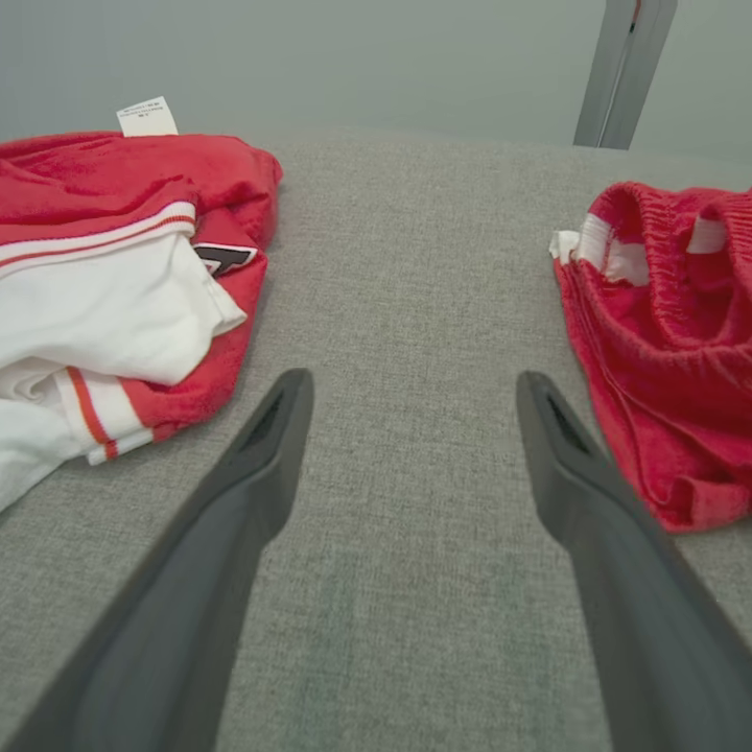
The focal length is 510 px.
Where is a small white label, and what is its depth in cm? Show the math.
Position in the image: (145, 118)
Edges: (122, 130), (170, 114)
Size in the image = √((170 − 122)² + (130 − 114)²) = 51 px
True size ≈ 2.5 cm
Distance from the camera = focal length × true size ÷ size in the image = 510 × 2.5 ÷ 51 = 25.0 cm
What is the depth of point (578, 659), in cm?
13.0
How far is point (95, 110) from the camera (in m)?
0.720
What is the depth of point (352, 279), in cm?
23.0
